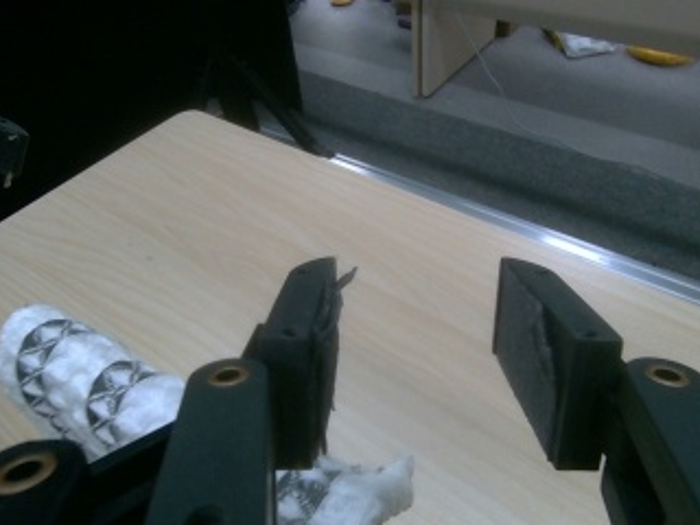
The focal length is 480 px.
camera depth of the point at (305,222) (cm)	47
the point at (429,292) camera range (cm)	40
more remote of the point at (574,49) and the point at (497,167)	point at (574,49)
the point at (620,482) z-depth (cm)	7
